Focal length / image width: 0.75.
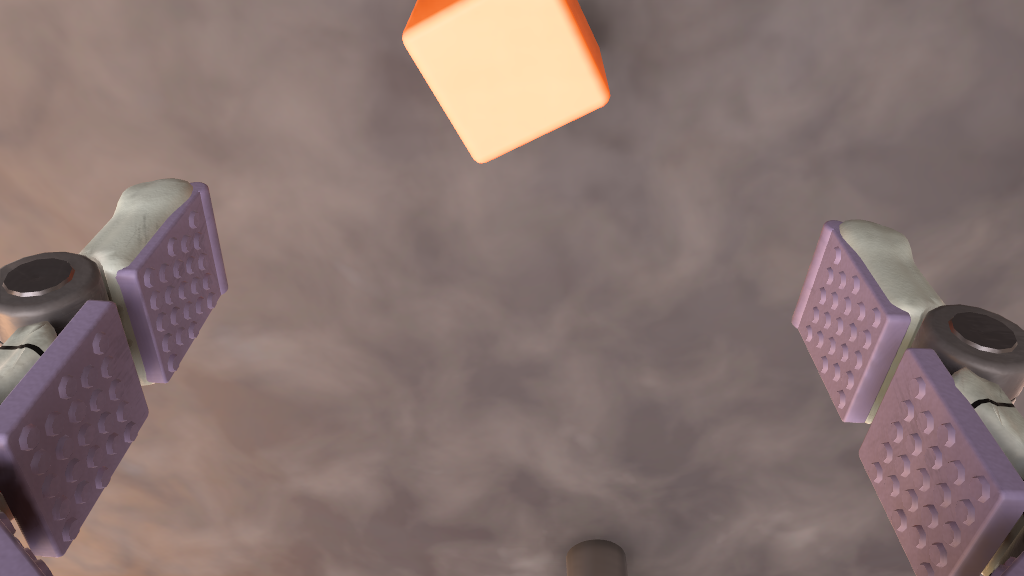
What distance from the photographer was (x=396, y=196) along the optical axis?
0.255m

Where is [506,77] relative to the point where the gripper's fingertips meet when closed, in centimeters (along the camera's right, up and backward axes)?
(-0.2, 4.5, -5.0)

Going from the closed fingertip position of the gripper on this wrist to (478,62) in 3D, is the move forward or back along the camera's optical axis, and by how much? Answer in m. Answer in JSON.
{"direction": "forward", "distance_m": 0.048}

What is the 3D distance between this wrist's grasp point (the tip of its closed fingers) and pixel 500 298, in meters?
0.139

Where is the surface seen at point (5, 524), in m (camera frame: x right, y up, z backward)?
(-0.051, -0.024, -0.077)

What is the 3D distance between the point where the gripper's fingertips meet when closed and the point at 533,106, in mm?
67

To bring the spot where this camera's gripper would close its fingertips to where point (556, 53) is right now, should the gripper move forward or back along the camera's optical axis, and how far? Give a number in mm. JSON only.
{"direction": "forward", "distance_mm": 47}

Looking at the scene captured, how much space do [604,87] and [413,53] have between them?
4.8 centimetres

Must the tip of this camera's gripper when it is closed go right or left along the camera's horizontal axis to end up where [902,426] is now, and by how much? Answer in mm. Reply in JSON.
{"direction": "right", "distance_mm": 53}

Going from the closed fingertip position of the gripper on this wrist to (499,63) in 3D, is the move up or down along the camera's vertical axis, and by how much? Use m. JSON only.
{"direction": "up", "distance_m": 0.048}

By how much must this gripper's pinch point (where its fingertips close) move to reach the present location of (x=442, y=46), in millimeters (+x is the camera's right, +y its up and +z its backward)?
(-17, 52, -46)

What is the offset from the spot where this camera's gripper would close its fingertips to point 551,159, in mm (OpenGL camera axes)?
(12, 35, -106)

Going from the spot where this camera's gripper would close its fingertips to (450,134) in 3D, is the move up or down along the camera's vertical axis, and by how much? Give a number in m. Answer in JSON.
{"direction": "up", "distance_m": 0.042}

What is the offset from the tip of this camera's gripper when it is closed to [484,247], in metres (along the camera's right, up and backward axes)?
(-0.010, 0.007, -0.126)

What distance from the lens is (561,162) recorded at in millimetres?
247

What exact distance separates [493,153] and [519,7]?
1.50 inches

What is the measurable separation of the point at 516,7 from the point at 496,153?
38mm

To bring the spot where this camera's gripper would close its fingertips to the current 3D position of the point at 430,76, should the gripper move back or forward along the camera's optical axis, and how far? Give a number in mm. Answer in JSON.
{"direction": "forward", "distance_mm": 51}

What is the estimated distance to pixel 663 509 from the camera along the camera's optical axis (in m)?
0.343

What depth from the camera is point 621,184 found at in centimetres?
25.1
